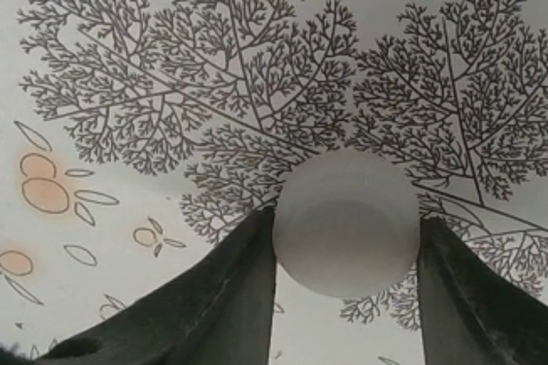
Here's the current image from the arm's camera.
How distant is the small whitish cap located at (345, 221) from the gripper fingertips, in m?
approx. 0.014 m
